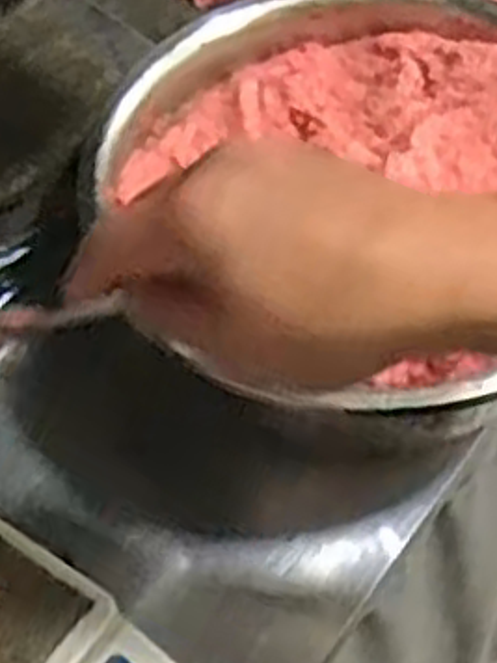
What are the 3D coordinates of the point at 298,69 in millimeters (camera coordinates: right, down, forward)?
(29, -152, 683)

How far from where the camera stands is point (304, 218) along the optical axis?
14.90 inches

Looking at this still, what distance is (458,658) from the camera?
3.143 feet

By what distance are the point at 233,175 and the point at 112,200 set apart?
23.0cm

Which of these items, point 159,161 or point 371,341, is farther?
point 159,161

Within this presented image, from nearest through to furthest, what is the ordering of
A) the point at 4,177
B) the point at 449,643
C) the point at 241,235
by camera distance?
the point at 241,235
the point at 4,177
the point at 449,643

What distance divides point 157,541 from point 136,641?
9.5 cm

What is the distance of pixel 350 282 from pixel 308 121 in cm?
29.9

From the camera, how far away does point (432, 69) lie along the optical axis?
657 mm

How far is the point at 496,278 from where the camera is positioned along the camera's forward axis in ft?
1.24

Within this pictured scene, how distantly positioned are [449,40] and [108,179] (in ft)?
0.69

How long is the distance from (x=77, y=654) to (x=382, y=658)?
33.5 centimetres

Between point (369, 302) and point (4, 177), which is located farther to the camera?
point (4, 177)

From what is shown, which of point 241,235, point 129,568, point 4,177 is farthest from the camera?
point 4,177

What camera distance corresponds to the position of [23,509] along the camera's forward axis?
62.9cm

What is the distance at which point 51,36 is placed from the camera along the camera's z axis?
0.75 meters

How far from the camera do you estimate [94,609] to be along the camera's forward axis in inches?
20.77

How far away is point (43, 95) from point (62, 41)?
0.203 feet

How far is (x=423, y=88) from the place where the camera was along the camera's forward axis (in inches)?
25.68

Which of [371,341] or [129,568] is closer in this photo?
[371,341]

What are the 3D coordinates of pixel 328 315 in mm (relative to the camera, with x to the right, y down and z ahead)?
(26, -5, 380)

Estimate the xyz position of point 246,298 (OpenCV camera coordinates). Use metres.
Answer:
(-0.001, -0.011, 0.383)

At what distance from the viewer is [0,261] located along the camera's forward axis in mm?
670
